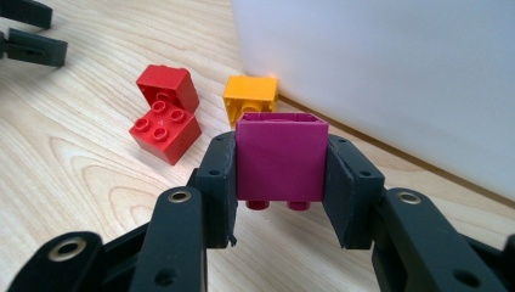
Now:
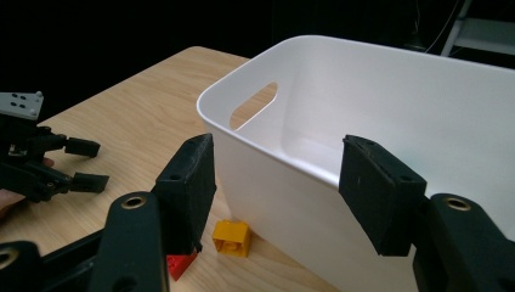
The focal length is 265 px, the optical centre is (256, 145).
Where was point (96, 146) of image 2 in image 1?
[47, 11]
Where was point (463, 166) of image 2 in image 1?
out of view
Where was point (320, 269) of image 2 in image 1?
[400, 130]
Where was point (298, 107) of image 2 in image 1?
out of view
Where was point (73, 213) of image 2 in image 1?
[22, 93]
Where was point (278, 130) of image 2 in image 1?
out of view
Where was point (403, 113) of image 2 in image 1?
out of view
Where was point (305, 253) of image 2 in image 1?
[381, 104]
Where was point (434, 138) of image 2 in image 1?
out of view
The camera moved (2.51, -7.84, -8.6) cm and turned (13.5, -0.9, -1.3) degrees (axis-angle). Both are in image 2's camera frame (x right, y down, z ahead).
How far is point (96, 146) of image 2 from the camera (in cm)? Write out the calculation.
In image 1: (47, 11)
Lens distortion: small
Corrected for the turn = (47, 11) rotated by (-13.5, 0.9, 1.3) degrees = (73, 79)
Disparity in y = 79 - 146 = -67 px
Pixels from centre = 79 - 145 = -66 px
Depth = (focal length * move down - pixels from centre * move ahead) / disparity = (265 * (-7.84) - (-66) * (-8.6)) / (-67) = (-2077.6 - 567.6) / (-67) = -2645.2 / (-67) = 39.5 cm
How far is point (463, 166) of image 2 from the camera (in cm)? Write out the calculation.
In image 1: out of view, so can't triangulate
Estimated depth ≈ 26.3 cm
